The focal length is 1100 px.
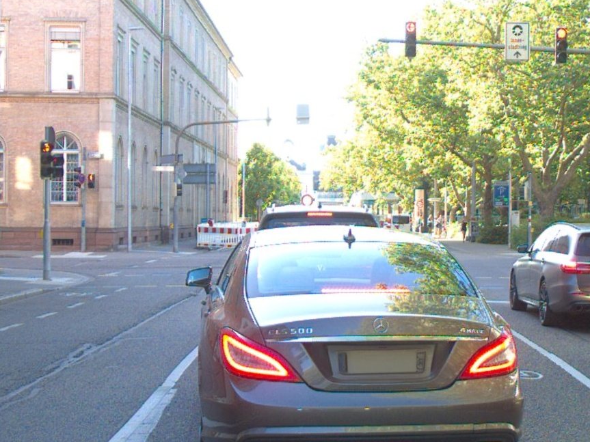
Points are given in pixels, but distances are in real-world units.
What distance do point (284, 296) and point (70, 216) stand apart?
1578 inches

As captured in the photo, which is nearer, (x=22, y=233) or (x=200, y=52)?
(x=22, y=233)

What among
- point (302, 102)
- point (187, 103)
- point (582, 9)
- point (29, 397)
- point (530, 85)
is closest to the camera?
point (29, 397)

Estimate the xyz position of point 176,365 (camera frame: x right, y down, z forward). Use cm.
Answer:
(-122, 143, 1152)

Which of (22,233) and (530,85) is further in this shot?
(530,85)

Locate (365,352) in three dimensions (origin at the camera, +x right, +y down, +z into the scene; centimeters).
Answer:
(36, 65, 570)

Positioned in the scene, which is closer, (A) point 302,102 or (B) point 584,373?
(B) point 584,373

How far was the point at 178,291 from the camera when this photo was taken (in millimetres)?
23253

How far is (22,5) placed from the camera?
4474cm

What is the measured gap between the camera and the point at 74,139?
4485 cm

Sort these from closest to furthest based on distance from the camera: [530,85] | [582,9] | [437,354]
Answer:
[437,354]
[582,9]
[530,85]

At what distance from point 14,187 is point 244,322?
4065 centimetres

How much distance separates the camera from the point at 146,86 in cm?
5308

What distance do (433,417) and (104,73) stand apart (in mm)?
40413

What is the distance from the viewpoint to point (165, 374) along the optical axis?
10857mm

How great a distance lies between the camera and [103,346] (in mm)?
13509

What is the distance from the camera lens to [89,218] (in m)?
44.7

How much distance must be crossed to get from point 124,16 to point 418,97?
2376cm

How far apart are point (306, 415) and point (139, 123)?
45.6 m

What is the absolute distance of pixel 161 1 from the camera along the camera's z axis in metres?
56.6

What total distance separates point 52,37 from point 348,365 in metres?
41.1

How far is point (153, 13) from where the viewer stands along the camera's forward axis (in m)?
54.1

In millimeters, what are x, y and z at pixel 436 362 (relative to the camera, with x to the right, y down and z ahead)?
(731, 695, 5670)
